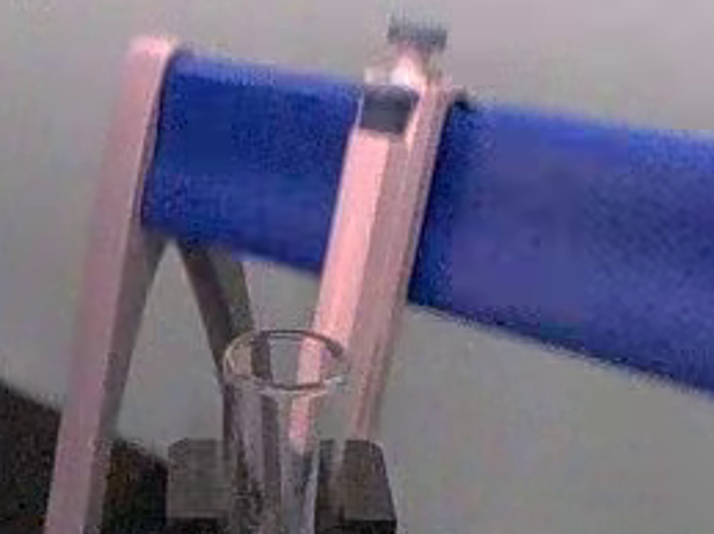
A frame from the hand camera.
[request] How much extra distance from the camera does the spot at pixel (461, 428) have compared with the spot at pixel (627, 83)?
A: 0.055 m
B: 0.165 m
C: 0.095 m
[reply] C
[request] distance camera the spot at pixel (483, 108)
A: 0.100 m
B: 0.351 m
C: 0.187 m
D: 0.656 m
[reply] B
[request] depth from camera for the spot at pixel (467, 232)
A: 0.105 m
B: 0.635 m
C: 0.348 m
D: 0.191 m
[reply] C
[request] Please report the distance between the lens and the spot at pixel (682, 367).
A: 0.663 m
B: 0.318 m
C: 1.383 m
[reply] B
